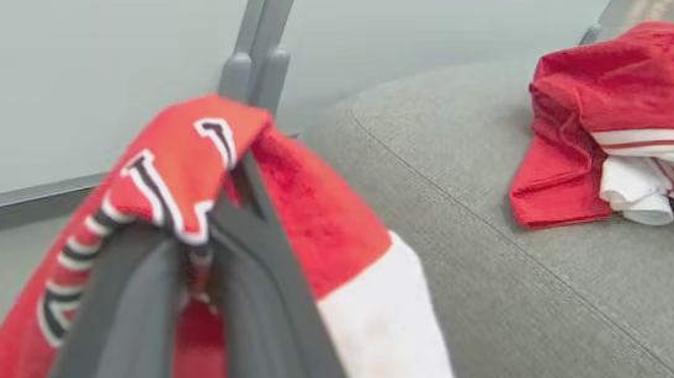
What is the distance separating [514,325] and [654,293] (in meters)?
0.083

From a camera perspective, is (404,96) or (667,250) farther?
(404,96)

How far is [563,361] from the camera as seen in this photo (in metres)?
0.419

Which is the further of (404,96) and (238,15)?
(238,15)

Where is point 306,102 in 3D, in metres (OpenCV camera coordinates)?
(-0.042, -0.130, 0.917)

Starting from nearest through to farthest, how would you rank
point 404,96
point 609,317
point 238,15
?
point 609,317, point 404,96, point 238,15

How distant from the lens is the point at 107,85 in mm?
631

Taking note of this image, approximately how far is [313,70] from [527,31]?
0.577 m

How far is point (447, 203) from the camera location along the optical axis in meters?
0.468

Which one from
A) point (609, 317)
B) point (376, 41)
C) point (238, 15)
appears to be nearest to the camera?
point (609, 317)

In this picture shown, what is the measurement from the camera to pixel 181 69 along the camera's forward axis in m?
0.696

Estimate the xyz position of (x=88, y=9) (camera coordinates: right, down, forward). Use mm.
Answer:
(-243, -179, 552)

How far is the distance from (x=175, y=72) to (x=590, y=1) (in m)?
1.022

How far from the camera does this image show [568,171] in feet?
1.576

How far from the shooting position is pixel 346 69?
933 millimetres

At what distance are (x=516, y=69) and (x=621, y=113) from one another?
20.3 centimetres

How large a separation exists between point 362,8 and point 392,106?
1.233 feet

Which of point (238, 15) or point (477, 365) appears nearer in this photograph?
point (477, 365)

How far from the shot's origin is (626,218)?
469 mm

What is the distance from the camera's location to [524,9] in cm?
119.3

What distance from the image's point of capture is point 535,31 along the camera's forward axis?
1291 millimetres

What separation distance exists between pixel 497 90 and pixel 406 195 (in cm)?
16.8

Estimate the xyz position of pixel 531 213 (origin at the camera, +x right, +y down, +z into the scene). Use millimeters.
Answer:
(126, 13, 449)
